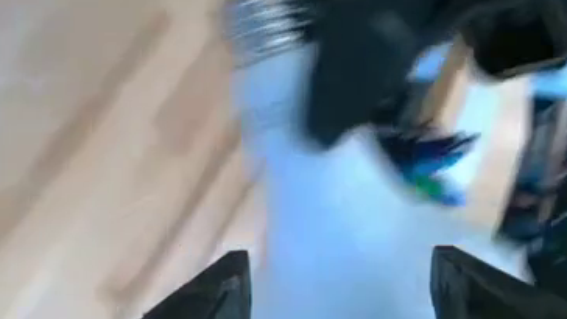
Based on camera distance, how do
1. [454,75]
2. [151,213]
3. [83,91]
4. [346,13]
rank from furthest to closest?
[454,75] → [151,213] → [83,91] → [346,13]

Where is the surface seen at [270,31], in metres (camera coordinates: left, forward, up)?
(0.003, 0.135, 0.033)

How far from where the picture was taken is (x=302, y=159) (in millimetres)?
140

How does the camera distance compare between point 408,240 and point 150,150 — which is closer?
point 408,240

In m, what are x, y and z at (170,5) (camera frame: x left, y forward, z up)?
(0.068, 0.312, 0.093)

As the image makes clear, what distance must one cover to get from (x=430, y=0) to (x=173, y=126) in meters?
0.225

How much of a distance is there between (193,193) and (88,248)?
9.0cm

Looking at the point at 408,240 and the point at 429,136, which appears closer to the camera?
the point at 408,240

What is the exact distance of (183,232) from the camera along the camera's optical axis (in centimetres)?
36.4

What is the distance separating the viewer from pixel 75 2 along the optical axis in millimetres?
260

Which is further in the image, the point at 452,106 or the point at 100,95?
the point at 452,106

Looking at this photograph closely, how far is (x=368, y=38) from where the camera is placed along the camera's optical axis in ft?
0.442

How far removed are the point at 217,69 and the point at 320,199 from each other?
0.786 feet

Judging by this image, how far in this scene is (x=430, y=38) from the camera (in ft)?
0.467

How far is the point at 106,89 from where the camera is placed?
286mm

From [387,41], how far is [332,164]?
1.41 inches

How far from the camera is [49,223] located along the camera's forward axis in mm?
271

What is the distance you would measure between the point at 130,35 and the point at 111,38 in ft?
0.045

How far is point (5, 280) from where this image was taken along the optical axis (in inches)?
10.10

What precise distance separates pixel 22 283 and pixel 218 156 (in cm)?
16.2

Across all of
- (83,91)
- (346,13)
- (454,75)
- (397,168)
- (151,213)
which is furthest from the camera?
(454,75)

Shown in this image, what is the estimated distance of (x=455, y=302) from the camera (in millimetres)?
86

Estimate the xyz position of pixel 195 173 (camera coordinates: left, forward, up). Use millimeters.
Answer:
(62, 363, -10)
